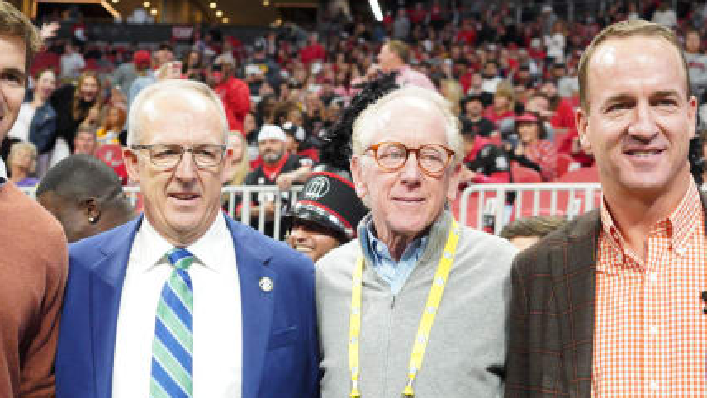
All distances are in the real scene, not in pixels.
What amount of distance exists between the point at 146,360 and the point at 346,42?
2455 centimetres

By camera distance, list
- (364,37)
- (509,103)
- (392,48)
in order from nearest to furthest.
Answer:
(392,48)
(509,103)
(364,37)

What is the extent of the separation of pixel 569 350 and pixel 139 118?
121 cm

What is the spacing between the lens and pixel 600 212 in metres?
2.45

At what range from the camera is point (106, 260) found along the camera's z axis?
2.55m

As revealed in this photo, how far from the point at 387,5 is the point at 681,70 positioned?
1244 inches

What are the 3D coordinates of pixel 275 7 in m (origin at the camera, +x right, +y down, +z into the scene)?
(-2.90, -7.04, 37.60)

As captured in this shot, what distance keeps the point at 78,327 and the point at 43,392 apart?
18 centimetres

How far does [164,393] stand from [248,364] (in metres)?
0.21

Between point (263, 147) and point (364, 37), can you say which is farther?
point (364, 37)

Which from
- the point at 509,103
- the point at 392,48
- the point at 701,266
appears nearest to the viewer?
the point at 701,266

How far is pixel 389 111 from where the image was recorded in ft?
8.53

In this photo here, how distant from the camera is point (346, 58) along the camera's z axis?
23953mm

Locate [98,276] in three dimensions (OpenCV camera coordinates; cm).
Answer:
(-64, 19, 252)

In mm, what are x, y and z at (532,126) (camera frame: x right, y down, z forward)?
(1610, -652, 9333)

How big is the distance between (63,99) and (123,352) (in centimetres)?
729

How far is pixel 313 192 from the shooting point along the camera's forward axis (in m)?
3.94

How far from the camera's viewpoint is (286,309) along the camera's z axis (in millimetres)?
2546

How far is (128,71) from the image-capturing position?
13.7m

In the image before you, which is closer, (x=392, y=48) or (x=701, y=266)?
(x=701, y=266)

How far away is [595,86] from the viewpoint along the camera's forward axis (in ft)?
7.68

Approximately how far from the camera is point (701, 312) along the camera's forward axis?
2.24m

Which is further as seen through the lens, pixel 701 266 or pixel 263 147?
pixel 263 147
